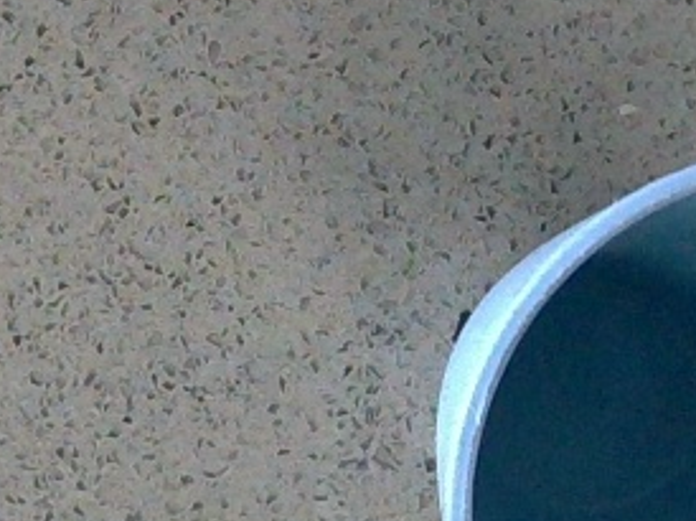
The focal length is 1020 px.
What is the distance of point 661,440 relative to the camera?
209 mm

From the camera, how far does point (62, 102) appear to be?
0.21 metres

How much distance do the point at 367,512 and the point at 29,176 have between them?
0.10 metres

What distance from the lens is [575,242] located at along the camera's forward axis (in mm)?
108

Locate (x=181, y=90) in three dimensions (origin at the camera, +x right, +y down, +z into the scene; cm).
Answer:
(-3.5, -3.6, 21.4)

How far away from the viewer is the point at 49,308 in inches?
8.32

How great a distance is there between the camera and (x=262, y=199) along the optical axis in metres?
0.21

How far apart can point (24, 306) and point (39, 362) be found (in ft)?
0.04

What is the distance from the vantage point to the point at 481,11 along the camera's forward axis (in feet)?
0.71

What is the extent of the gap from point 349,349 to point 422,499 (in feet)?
0.11

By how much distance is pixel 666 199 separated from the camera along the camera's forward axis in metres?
0.11

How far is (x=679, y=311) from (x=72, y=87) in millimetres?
134

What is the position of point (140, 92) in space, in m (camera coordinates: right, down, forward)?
(-0.044, -0.035, 0.214)

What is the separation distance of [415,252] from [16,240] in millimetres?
84

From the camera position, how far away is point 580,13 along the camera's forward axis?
21.5cm

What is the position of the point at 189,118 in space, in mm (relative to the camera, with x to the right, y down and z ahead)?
(-34, -30, 214)

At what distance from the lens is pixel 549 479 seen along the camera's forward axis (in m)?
0.21

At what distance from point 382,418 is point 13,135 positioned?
3.85 inches
